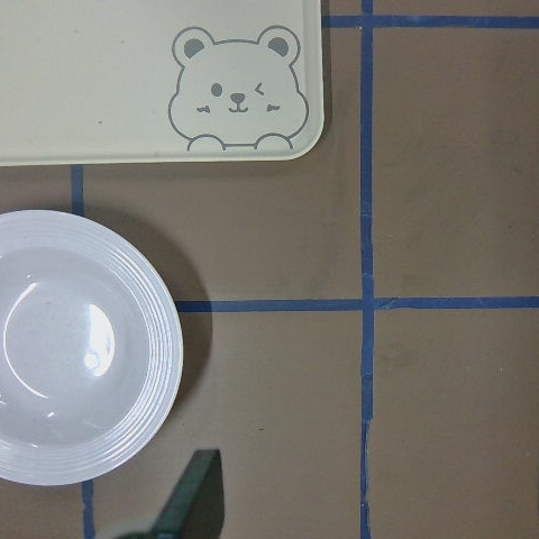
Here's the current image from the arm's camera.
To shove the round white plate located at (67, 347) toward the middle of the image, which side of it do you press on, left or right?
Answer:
Left.
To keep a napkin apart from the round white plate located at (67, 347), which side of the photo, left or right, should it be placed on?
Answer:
Right.
